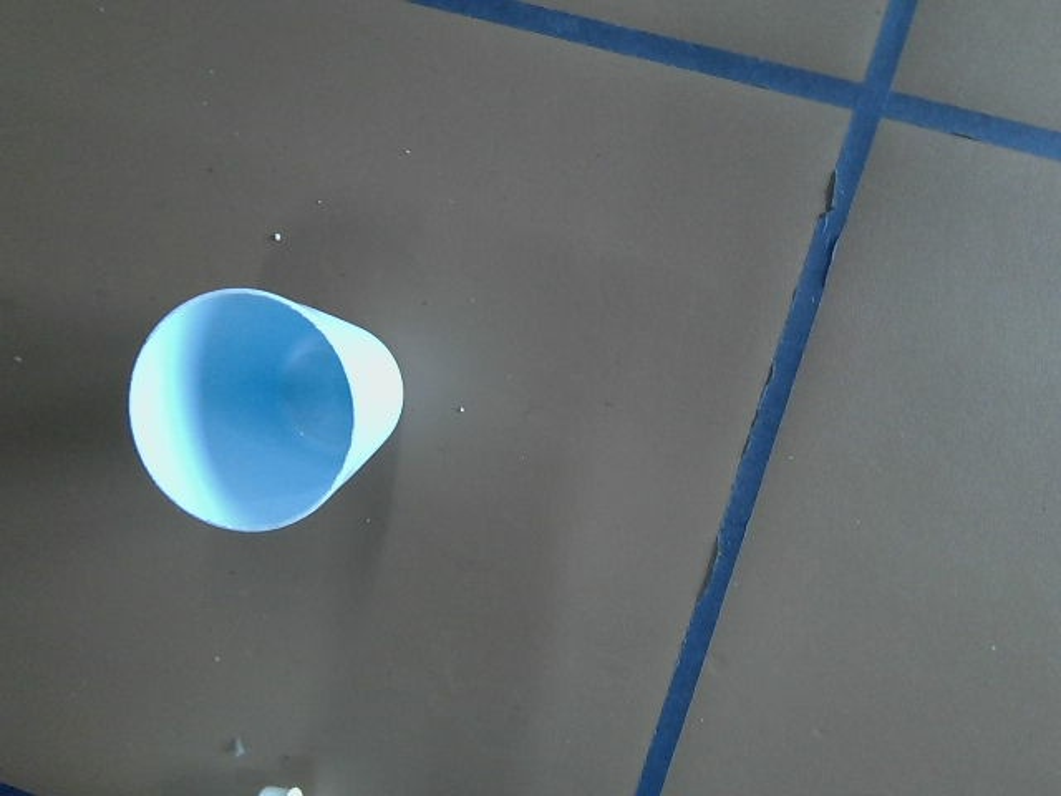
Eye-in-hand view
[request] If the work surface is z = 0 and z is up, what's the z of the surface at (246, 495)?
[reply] 6.2 cm
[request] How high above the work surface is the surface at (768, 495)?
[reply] 0.0 cm
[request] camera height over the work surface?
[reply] 30.3 cm
